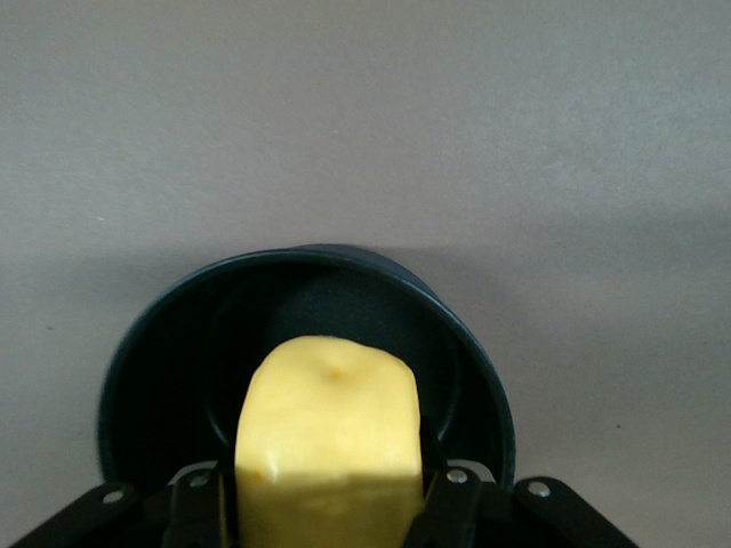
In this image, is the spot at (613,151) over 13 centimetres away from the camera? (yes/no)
yes

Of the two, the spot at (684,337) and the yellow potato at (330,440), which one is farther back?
the spot at (684,337)

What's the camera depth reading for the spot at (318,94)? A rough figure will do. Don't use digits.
twenty-four centimetres

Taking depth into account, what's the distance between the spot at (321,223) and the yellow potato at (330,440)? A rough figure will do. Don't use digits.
fifteen centimetres

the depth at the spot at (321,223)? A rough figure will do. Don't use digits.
twenty-five centimetres

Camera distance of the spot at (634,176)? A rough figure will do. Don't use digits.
twenty-three centimetres

